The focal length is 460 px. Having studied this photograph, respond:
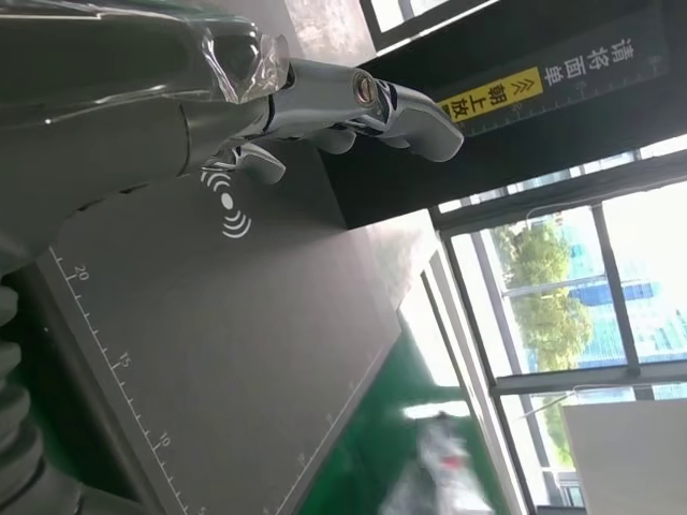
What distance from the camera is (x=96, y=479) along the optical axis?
21.8cm

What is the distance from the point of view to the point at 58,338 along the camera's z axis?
206mm

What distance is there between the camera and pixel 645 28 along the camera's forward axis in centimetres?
32.4

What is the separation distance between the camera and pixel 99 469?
21.7cm

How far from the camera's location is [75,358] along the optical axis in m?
0.21

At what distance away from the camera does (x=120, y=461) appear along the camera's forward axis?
21.9 cm

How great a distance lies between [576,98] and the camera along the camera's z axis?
357mm

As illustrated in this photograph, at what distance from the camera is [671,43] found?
1.056 feet

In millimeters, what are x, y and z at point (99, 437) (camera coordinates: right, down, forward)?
(-115, 84, 215)

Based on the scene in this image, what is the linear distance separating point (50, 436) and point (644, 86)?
16.97 inches

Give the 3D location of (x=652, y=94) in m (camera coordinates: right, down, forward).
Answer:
(0.227, -0.120, 0.338)
